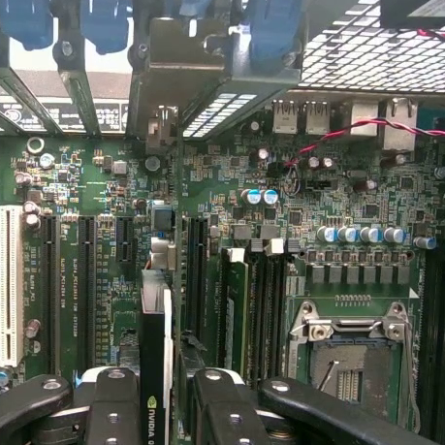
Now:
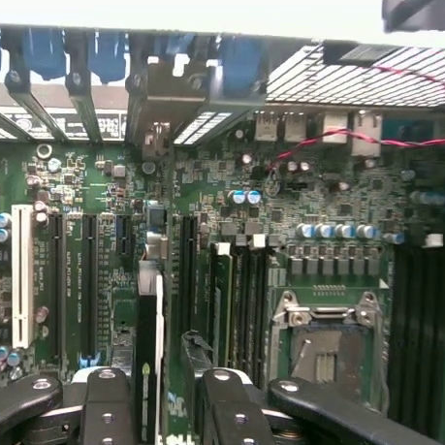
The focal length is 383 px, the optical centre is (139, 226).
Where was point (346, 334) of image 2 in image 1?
[372, 350]
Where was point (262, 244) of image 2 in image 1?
[280, 250]
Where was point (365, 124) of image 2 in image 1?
[399, 114]
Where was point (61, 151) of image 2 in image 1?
[54, 145]
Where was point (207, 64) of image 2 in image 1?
[230, 31]
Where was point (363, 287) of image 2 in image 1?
[390, 297]
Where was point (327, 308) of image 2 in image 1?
[351, 321]
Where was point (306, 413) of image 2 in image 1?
on the gripper
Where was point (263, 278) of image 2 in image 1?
[280, 287]
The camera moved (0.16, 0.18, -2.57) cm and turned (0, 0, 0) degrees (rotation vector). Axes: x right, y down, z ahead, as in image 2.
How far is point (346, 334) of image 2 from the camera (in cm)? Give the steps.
In image 1: (372, 350)
Lens distortion: small
Corrected for the turn = (372, 350) rotated by (0, 0, 0) degrees = (372, 350)
Shift in x = 372 - 346 = 26 px
Pixels from centre = 372 - 139 = 233 px
Depth = (focal length * move right - pixels from centre * move ahead) / shift = (383 * 0.16 - 233 * (-2.57)) / 26 = (61.28 - (-598.81)) / 26 = 660.09 / 26 = 25.4 cm
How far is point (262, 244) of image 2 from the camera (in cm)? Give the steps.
In image 1: (280, 250)
Lens distortion: small
Corrected for the turn = (280, 250) rotated by (0, 0, 0) degrees = (280, 250)
Shift in x = 280 - 262 = 18 px
Pixels from centre = 280 - 139 = 141 px
Depth = (focal length * move right - pixels from centre * move ahead) / shift = (383 * 0.16 - 141 * (-2.57)) / 18 = (61.28 - (-362.37)) / 18 = 423.65 / 18 = 23.5 cm
